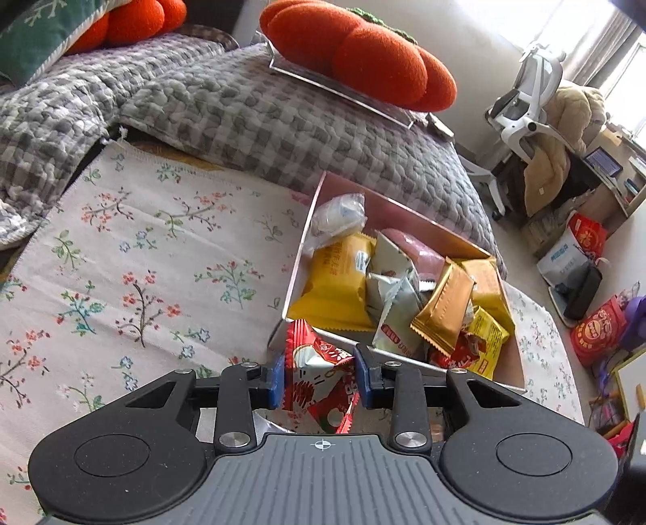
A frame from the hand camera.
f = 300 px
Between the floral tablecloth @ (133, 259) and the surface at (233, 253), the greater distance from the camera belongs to the surface at (233, 253).
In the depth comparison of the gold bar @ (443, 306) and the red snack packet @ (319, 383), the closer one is the red snack packet.
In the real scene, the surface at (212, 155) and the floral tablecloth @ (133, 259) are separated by 0.162 m, point to point.
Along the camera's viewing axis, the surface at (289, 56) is 0.352 m out.
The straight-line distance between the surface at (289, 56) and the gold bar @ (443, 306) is 0.399 m.
